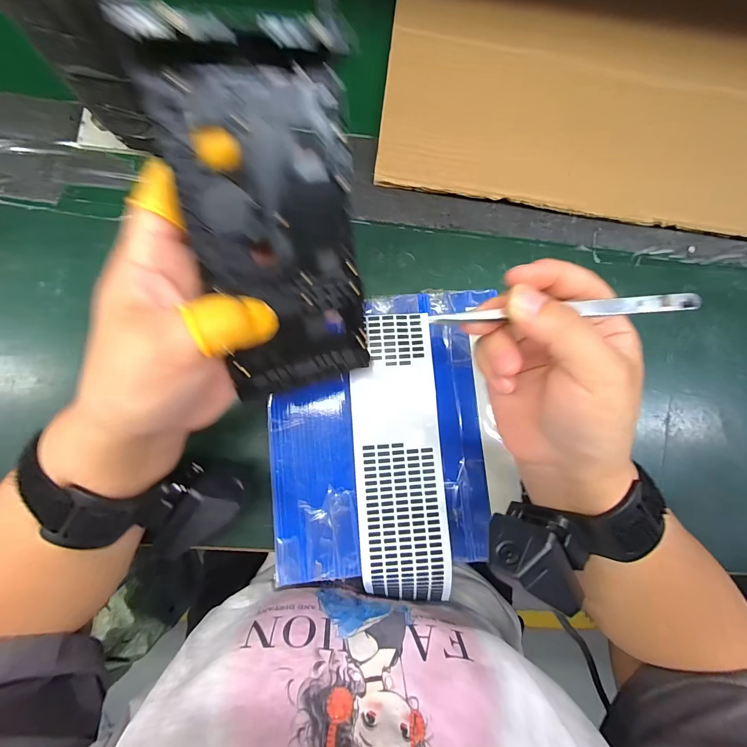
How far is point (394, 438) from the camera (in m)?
0.255
